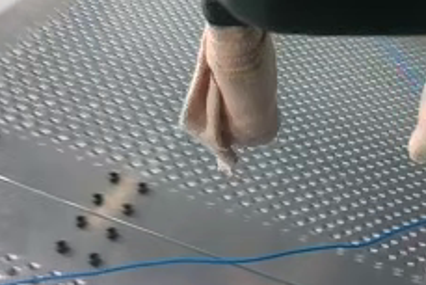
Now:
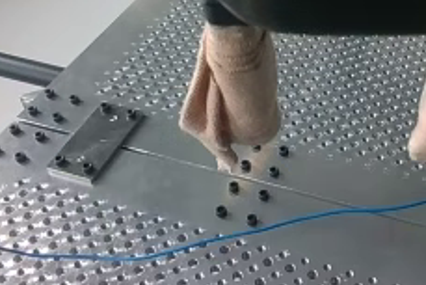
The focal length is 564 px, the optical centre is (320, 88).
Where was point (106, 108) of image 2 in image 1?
out of view
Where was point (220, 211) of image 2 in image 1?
[60, 246]
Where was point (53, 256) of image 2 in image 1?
out of view
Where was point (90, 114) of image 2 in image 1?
out of view
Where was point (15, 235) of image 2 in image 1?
out of view
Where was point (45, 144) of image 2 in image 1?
out of view
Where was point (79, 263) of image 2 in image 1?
out of view
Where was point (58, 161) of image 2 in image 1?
out of view
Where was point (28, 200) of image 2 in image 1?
out of view
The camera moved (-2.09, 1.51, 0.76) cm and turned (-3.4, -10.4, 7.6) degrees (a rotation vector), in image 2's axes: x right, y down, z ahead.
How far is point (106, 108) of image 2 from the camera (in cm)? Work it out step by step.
In image 1: out of view, so can't triangulate
Depth ≈ 61.3 cm
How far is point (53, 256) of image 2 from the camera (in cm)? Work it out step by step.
In image 1: out of view, so can't triangulate
Depth ≈ 48.0 cm
